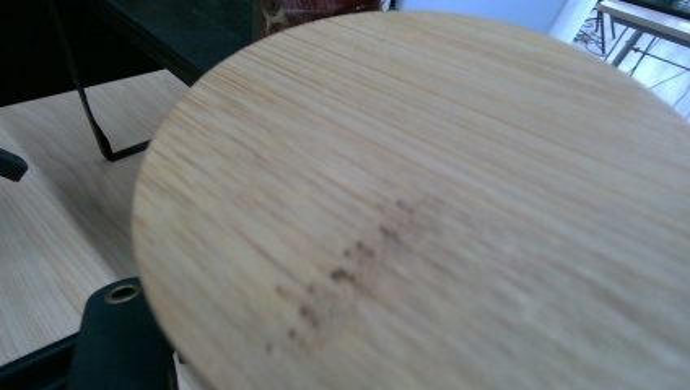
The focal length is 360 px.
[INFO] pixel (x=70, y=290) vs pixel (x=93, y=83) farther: pixel (x=93, y=83)
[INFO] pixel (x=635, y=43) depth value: 1349 mm
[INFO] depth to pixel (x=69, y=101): 450 mm
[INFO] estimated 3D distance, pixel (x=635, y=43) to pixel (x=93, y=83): 1753 mm
